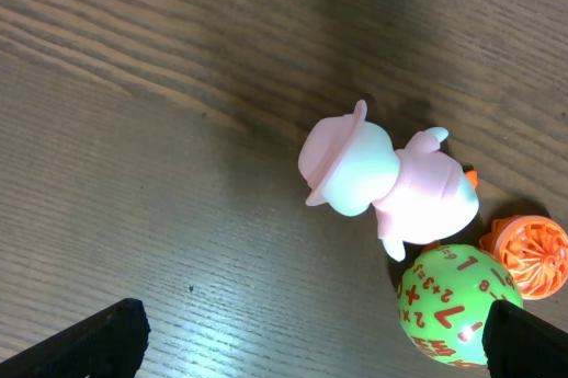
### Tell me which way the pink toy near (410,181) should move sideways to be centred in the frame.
left

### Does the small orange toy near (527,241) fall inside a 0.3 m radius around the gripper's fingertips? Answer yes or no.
yes

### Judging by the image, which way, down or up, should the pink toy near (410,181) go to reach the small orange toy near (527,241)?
down

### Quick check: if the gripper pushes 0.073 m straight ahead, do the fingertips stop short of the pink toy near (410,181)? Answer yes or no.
yes

